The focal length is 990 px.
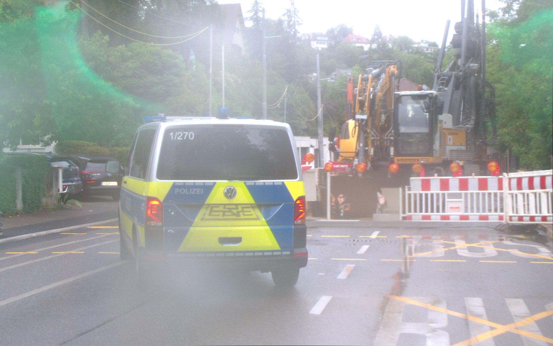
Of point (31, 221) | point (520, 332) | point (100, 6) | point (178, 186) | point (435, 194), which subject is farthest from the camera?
point (100, 6)

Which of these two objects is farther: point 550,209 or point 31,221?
point 31,221

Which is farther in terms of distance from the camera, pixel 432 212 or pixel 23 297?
pixel 432 212

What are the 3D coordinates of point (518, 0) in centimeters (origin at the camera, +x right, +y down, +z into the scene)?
(1138, -785, 4609)

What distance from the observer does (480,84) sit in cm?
4924

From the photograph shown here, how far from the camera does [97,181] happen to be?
30057 millimetres

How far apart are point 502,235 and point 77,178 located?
45.0 ft

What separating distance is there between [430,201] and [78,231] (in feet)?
23.6

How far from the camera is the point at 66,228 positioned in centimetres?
2007

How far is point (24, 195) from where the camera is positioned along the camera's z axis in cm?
2362

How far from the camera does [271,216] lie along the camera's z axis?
1020 centimetres

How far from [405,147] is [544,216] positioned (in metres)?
7.05

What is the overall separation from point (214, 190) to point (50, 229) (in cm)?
1030

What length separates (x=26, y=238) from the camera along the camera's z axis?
58.5 ft

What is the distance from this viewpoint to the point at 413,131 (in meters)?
25.2

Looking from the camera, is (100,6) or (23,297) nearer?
(23,297)

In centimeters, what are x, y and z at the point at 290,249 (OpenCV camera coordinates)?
(16, 83, 1028)

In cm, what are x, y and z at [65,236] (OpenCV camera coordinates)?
(-401, 127, 1890)

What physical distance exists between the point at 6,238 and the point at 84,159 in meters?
13.1

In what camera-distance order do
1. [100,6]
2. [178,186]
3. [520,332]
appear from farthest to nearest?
[100,6] > [178,186] > [520,332]

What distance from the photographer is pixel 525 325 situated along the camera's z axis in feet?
29.5

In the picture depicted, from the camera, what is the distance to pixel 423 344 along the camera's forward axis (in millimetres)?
8212

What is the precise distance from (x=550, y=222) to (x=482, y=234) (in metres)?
1.82
